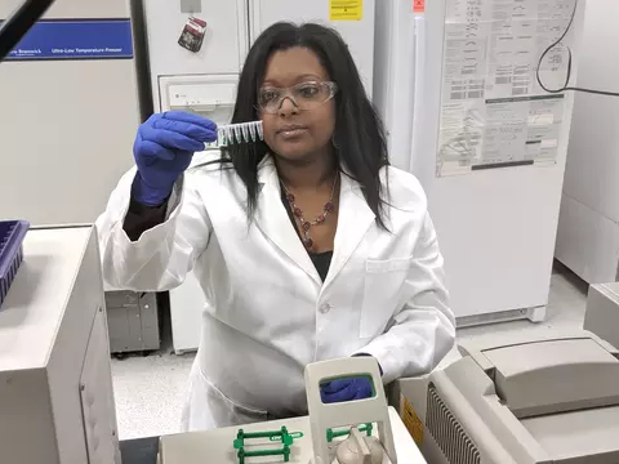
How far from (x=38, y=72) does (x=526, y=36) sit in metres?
1.83

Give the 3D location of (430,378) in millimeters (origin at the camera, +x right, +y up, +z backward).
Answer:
(174, -211, -955)

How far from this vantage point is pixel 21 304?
0.58 m

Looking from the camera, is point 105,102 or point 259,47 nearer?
point 259,47

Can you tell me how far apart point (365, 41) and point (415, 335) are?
1.46m

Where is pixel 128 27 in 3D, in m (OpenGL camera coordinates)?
(-0.63, 0.71, -2.29)

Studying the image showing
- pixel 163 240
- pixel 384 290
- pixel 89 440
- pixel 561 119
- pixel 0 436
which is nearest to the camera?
pixel 0 436

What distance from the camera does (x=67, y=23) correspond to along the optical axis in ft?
7.37

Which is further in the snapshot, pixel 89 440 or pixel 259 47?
pixel 259 47

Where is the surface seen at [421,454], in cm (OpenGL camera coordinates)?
(15, -31, -91)

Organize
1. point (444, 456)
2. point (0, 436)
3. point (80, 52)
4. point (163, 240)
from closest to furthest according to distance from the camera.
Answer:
1. point (0, 436)
2. point (444, 456)
3. point (163, 240)
4. point (80, 52)

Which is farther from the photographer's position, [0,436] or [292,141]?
[292,141]

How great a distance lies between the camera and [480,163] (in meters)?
2.71

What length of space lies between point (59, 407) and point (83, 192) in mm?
2045

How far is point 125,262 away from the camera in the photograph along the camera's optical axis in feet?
3.78

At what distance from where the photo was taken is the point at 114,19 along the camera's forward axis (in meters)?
2.27

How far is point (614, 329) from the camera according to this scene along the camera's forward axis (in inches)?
43.7

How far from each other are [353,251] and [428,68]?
1399 mm

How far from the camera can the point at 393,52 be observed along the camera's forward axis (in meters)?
2.46

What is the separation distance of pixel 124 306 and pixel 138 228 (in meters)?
1.59

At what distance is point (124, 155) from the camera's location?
2.40 m

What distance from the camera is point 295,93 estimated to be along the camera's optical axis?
1327 mm

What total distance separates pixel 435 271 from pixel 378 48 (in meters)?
1.43
